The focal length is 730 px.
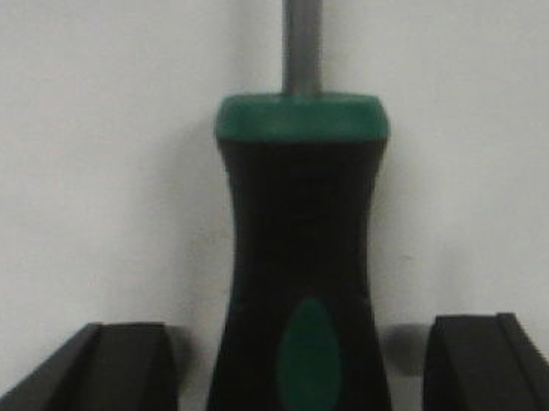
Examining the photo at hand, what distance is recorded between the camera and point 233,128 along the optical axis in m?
0.107

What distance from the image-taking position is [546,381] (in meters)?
0.092

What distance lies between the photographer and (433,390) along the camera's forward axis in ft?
0.347

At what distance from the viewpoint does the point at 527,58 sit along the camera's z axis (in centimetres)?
12.4

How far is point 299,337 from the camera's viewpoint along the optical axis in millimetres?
102

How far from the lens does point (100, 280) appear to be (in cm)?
13.1

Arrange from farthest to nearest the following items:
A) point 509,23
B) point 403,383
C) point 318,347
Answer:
point 403,383 > point 509,23 > point 318,347

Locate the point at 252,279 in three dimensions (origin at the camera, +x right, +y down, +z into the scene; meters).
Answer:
(-0.003, 0.010, 0.103)

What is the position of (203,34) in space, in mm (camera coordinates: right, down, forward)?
(-12, -29, 126)

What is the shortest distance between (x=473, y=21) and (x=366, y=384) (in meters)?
0.063

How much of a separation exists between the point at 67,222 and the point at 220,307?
0.106ft

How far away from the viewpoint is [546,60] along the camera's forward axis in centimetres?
12.4

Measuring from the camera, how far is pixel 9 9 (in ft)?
0.405

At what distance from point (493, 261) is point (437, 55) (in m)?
0.038

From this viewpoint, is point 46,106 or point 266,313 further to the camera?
point 46,106

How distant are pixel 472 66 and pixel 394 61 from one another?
0.013 m

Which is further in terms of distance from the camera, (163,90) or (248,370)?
(163,90)

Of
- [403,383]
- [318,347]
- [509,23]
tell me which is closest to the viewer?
[318,347]

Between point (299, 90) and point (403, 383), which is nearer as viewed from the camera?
point (299, 90)

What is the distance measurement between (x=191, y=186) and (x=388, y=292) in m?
0.044

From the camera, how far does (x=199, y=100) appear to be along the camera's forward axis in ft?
0.422

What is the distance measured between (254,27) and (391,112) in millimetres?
28

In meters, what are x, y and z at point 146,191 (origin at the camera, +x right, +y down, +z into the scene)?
(-0.022, -0.002, 0.128)
